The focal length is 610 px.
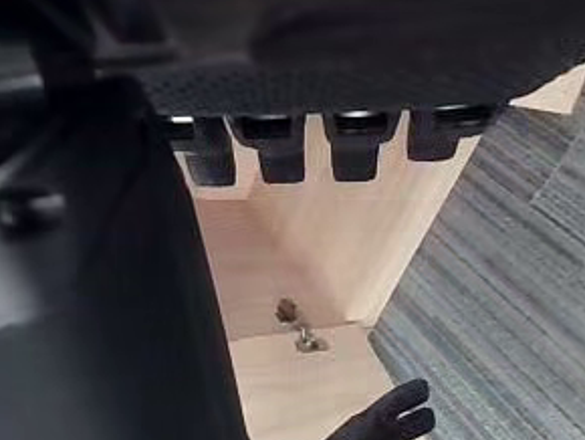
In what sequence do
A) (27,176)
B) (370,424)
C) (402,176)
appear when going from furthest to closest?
1. (402,176)
2. (370,424)
3. (27,176)

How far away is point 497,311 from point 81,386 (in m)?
0.82

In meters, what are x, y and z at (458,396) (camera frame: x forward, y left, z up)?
(0.852, -0.239, -0.253)

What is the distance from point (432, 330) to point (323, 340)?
0.535 ft

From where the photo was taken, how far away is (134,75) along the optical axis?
0.06m

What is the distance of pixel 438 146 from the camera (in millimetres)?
125

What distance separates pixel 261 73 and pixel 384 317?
0.93 metres

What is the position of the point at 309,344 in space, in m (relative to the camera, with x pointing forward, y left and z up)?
(0.857, -0.025, -0.179)

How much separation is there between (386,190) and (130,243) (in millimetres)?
851

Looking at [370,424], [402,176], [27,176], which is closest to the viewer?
[27,176]

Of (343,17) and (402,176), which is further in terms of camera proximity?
(402,176)

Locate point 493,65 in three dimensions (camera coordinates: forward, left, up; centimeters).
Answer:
(6.6, -2.1, 1.6)

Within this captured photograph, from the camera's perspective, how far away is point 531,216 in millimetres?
779

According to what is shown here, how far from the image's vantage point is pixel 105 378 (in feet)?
0.17

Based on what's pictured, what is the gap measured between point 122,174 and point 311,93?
0.03m

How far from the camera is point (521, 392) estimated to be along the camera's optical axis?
77.9 cm

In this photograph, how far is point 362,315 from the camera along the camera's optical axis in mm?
967

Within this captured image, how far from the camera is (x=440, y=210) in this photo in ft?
2.91

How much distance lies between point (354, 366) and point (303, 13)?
0.85 m

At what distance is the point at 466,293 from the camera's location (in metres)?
0.85

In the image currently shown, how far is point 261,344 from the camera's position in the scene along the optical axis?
0.82 m

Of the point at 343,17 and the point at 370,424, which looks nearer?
the point at 343,17
